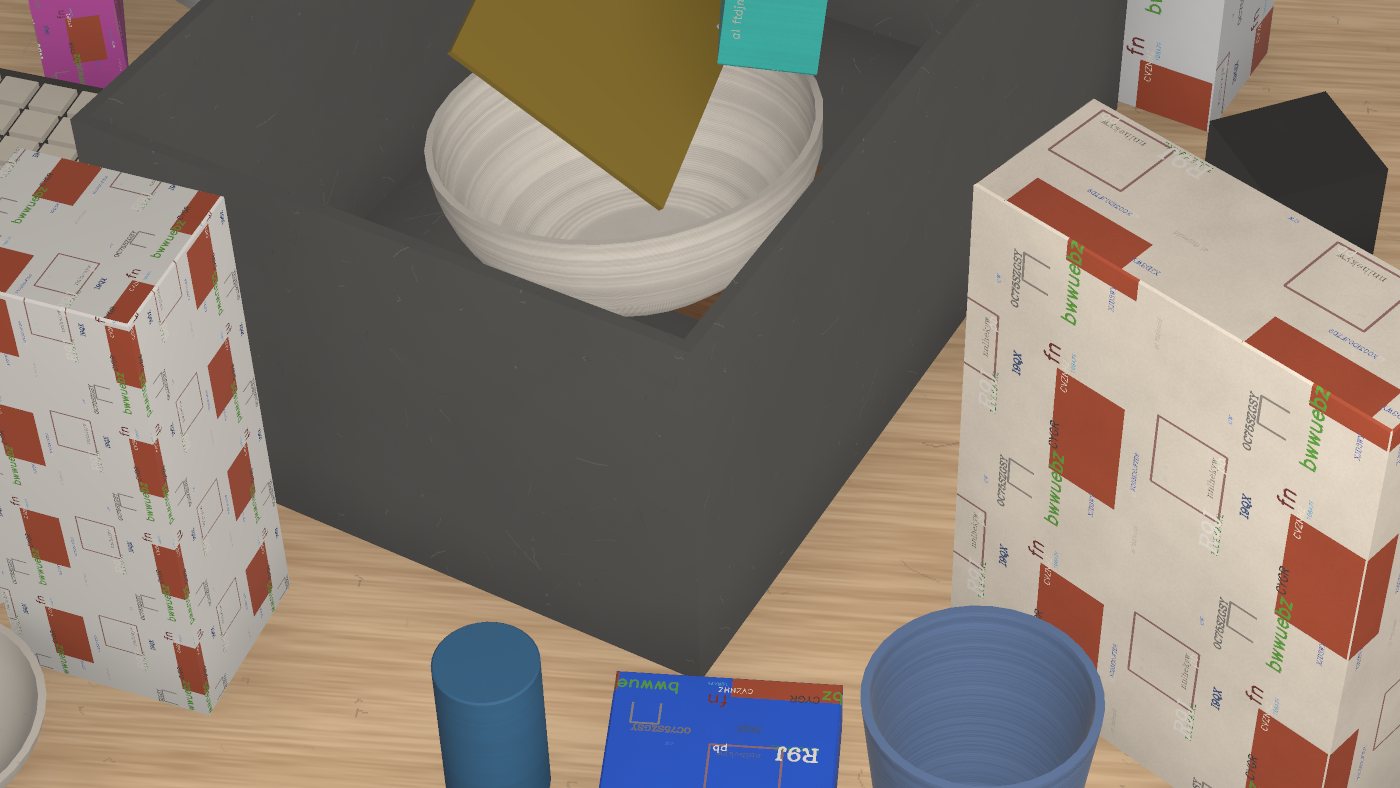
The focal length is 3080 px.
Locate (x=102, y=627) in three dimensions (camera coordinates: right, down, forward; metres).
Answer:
(-0.218, 0.085, 1.127)

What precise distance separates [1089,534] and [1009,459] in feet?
0.13

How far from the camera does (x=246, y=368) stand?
3.606 feet

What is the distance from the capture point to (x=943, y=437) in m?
1.24

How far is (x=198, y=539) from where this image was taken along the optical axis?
43.09 inches

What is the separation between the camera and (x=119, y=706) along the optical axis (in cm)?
114.6

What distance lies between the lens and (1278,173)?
4.150 ft

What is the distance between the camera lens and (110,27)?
1.38 metres

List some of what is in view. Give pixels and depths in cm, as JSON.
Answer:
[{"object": "tile", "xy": [603, 76], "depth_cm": 120.1}, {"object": "cylinder", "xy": [491, 708], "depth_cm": 105.8}]

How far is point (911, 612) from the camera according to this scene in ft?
3.84

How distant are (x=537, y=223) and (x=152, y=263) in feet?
0.83

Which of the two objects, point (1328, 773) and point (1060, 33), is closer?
point (1328, 773)

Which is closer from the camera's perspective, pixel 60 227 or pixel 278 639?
pixel 60 227

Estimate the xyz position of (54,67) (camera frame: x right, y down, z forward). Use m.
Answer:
(-0.292, -0.147, 1.392)

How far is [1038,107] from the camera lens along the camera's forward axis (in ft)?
4.19

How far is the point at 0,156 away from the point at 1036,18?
457 mm

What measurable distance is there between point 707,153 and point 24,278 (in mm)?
335

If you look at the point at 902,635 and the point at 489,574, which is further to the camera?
the point at 489,574
